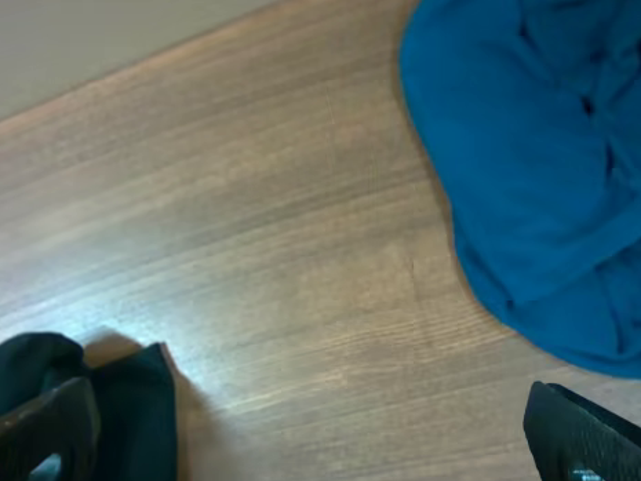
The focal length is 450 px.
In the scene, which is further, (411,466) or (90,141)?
(90,141)

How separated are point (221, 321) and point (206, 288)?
0.112 feet

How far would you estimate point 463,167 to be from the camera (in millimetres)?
360

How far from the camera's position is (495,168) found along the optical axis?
351 mm

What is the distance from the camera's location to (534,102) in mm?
359

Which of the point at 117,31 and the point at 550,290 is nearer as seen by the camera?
the point at 550,290

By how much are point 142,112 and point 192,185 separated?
11.0 cm

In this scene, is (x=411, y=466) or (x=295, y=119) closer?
(x=411, y=466)

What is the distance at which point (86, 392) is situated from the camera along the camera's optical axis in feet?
0.294

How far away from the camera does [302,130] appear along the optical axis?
1.391 feet

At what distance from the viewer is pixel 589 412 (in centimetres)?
7.6

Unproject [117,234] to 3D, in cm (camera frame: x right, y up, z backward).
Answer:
(-19.9, 0.5, -43.9)

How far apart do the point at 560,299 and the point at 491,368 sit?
72mm

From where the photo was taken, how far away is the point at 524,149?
1.145ft

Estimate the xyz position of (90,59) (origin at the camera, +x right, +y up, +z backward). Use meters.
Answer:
(-0.244, 0.192, -0.471)

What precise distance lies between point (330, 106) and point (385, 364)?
240 millimetres

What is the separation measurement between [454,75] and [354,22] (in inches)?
4.91

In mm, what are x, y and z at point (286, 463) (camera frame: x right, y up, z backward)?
(-27, -176, -351)

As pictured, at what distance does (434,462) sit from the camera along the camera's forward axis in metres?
0.329

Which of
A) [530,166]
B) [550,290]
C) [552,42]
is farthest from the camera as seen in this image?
[552,42]

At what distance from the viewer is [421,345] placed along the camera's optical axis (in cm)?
35.2

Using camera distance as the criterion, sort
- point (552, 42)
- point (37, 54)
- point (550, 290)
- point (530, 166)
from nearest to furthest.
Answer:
point (550, 290) → point (530, 166) → point (552, 42) → point (37, 54)

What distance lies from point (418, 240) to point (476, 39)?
183mm
